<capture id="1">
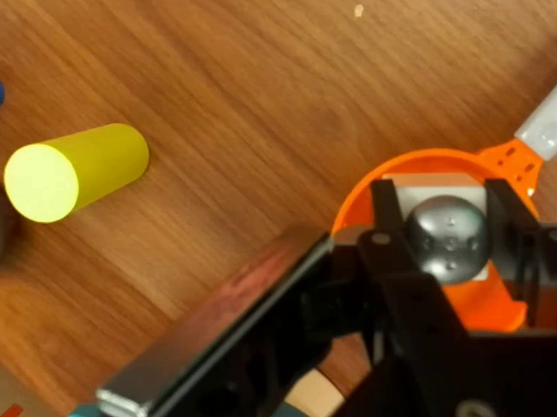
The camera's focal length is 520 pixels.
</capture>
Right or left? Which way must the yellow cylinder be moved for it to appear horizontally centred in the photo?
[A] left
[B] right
[B] right

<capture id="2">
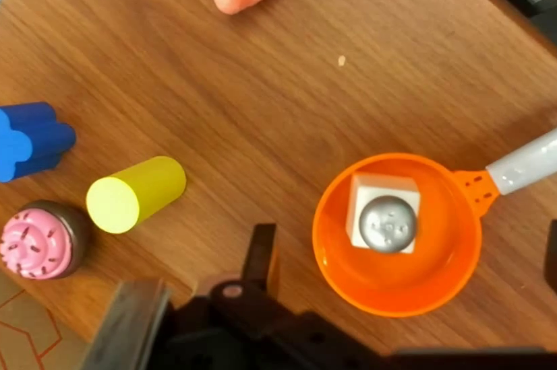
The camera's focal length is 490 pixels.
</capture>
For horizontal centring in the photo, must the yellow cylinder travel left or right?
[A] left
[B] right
[B] right

